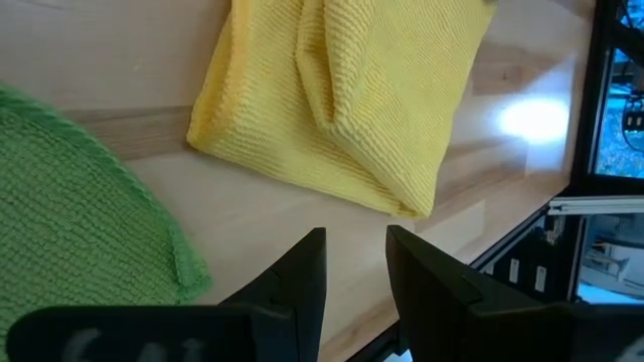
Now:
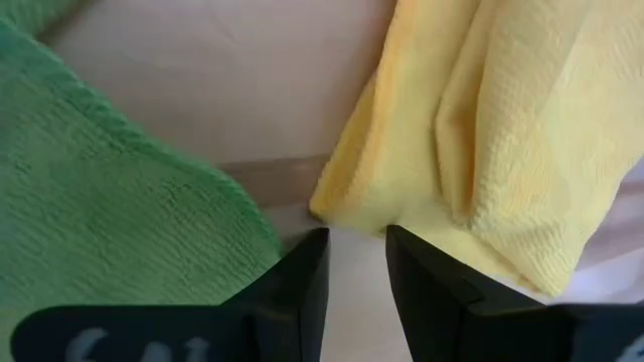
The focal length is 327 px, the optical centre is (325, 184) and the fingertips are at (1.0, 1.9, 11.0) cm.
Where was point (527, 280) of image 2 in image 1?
[405, 206]
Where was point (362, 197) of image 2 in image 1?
[233, 113]
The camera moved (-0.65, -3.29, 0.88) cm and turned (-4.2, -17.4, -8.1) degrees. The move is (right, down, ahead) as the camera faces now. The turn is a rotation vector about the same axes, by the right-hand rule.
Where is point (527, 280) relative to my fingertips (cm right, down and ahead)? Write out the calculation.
Same point in image 1: (405, 206)
Lens distortion: small
Without the rotation = (405, 206) rotated by (4.2, 17.4, 8.1) degrees = (519, 203)
Parallax in y = 203 − 280 = -77 px
Pixels from centre = 203 − 184 = 19 px
Depth = (focal length × move down − pixels from centre × move ahead) ÷ parallax = (327 × (-3.29) − 19 × 0.88) ÷ (-77) = (-1075.83 − 16.72) ÷ (-77) = -1092.55 ÷ (-77) = 14.2 cm
Right of the camera ≈ 8.9 cm
Down from the camera ≈ 4.2 cm
From the fingertips = (right, down, depth) − fingertips = (8.9, 4.2, 14.2) − (1.0, 1.9, 11.0) = (7.9, 2.3, 3.2) cm
Between the fingers? no
